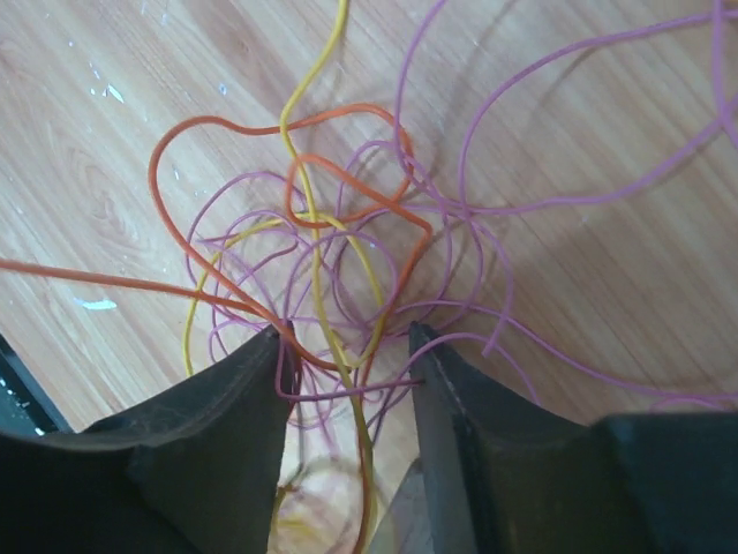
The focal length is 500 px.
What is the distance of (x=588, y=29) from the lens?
10.3 cm

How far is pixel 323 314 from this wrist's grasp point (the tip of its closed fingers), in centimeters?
2.2

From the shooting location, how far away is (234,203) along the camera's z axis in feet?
0.561

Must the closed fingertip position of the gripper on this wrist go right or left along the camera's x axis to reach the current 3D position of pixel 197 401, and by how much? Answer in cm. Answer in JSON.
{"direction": "left", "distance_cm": 2.5}

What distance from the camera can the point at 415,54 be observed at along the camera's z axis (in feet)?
0.403

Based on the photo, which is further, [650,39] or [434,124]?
[434,124]

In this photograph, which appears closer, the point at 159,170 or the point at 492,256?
the point at 492,256

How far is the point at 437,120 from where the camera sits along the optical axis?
12.6 cm

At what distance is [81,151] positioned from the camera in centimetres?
20.4

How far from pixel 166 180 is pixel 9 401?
0.254 metres

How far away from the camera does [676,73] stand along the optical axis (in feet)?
0.322

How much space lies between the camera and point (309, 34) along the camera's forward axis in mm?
135

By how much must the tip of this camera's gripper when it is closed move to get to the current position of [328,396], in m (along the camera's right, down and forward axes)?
(-0.010, 0.024, 0.020)

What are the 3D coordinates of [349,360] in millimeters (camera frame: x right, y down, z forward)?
(-7, 29, 170)

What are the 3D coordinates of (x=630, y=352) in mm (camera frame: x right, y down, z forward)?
(65, 19, 122)

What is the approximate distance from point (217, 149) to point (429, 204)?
78 millimetres

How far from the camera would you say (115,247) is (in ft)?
0.706

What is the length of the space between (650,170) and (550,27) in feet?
0.125

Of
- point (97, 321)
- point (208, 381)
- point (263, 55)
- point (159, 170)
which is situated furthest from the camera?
point (97, 321)

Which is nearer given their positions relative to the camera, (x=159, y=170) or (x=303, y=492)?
(x=159, y=170)

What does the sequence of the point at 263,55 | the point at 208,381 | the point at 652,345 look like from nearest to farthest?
the point at 208,381
the point at 652,345
the point at 263,55

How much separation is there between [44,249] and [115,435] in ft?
0.738

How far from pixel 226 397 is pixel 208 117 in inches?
4.30

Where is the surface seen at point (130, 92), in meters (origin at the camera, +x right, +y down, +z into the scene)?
(-0.086, -0.066, 0.177)

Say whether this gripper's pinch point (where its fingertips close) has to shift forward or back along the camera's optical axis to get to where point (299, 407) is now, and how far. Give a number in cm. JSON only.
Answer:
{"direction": "forward", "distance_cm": 4.4}

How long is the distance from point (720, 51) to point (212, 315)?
177 mm

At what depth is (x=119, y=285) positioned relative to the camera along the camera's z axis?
0.733 feet
